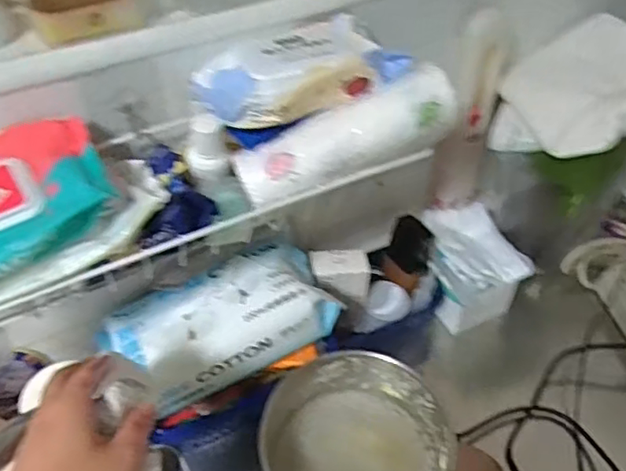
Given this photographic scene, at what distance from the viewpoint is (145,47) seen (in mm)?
476

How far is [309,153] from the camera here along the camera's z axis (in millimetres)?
467

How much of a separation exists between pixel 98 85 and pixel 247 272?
0.230 meters

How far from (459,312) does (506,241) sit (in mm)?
112

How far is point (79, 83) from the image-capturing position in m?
0.463

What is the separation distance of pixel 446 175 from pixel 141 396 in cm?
49.3

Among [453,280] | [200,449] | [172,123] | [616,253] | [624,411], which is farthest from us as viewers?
[624,411]

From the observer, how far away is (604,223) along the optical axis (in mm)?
827

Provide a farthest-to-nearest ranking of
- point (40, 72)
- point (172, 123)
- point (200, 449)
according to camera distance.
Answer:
1. point (200, 449)
2. point (172, 123)
3. point (40, 72)

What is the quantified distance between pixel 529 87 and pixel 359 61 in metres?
0.279

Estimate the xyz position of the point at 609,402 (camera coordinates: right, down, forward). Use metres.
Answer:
(0.502, 0.282, 1.019)

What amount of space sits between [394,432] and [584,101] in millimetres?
385

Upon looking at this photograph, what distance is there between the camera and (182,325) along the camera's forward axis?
1.895ft

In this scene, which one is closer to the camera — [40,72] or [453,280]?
[40,72]

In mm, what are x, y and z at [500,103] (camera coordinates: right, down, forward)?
(211, -148, 676)

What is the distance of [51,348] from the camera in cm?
62.4

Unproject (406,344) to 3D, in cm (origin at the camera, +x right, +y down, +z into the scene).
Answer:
(12.1, 14.0, 77.2)

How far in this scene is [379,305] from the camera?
0.719 meters

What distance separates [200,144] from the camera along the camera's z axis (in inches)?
18.24

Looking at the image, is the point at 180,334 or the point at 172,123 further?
the point at 180,334

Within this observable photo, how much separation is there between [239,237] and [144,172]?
93 millimetres

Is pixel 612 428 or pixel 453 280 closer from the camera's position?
pixel 453 280

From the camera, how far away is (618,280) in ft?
2.534
